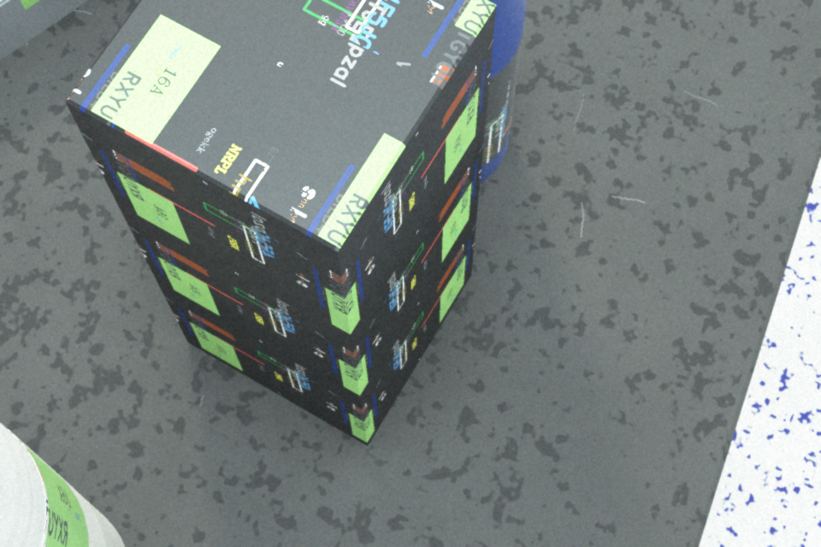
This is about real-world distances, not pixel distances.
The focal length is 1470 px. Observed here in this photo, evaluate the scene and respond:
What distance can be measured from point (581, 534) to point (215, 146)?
217 mm

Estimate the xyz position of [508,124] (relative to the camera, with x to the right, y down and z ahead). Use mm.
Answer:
(33, -51, 502)

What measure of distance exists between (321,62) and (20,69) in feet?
0.799

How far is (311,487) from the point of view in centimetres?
48.8

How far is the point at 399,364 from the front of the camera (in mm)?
468

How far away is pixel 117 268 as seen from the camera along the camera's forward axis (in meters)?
0.514

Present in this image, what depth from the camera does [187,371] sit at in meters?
0.502

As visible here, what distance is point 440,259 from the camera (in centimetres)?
44.0

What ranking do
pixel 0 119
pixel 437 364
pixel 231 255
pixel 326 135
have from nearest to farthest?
pixel 326 135 → pixel 231 255 → pixel 437 364 → pixel 0 119

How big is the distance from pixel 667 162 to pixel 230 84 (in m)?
0.236

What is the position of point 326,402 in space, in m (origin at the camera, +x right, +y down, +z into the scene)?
(-0.027, 0.041, 0.465)

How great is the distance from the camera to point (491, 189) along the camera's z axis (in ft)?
1.717

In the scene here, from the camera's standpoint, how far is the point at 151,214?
14.87 inches

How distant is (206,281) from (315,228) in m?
0.098

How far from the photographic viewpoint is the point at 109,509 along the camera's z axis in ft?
1.593

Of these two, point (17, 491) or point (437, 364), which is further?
point (437, 364)

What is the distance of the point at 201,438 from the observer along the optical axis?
49.4 centimetres

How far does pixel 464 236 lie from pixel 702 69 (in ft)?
0.448

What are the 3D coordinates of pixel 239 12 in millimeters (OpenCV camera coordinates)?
(-39, -60, 337)

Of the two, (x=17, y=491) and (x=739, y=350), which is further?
(x=739, y=350)

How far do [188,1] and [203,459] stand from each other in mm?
198

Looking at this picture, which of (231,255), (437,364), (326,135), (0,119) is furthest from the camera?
(0,119)

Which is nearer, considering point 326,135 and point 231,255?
point 326,135
